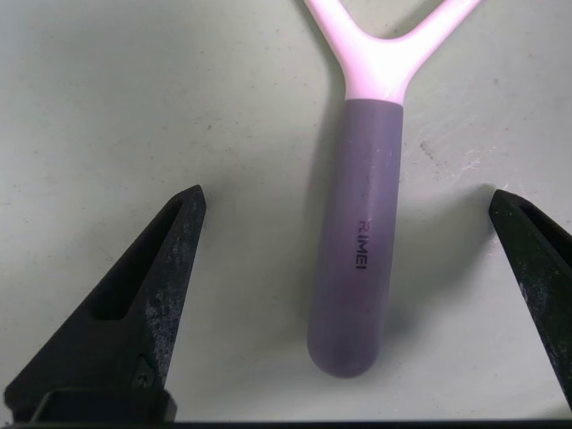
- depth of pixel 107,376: 0.067 m.
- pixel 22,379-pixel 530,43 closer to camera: Pixel 22,379.
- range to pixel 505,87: 0.113 m.
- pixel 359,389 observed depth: 0.136 m.
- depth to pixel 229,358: 0.139 m.
